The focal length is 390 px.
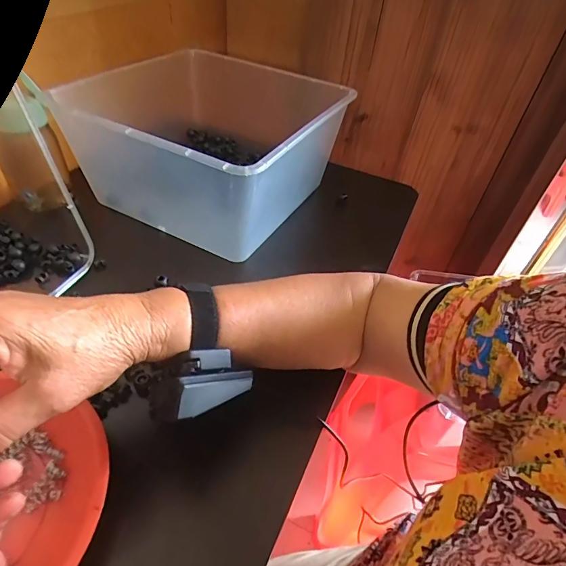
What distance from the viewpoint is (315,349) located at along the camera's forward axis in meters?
0.328

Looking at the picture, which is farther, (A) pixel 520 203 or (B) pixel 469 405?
(A) pixel 520 203

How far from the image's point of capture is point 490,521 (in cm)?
20.2

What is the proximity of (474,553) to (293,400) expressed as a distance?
7.90 inches

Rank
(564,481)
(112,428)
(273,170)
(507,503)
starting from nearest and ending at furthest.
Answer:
(564,481) → (507,503) → (112,428) → (273,170)

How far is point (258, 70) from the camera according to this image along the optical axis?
59.6 cm

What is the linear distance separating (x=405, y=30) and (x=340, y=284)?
0.407 metres

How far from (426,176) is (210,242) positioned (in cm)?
51.4

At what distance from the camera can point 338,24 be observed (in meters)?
0.591

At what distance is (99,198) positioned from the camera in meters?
0.530

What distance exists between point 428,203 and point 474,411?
2.300 ft

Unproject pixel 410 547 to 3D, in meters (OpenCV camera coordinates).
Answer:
(0.077, 0.159, 0.234)

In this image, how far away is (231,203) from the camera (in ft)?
1.315

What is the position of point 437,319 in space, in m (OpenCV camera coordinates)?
(0.103, 0.025, 0.261)

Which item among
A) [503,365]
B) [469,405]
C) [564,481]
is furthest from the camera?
[469,405]

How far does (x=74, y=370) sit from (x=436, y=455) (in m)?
0.596

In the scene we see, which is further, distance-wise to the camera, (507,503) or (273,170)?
(273,170)

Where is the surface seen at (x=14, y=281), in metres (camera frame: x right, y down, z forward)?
(-0.289, -0.002, 0.419)

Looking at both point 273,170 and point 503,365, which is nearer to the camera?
point 503,365

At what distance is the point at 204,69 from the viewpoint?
0.648m

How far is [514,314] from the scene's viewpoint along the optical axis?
8.91 inches

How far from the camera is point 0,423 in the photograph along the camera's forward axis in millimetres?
198

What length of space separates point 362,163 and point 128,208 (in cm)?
46.8
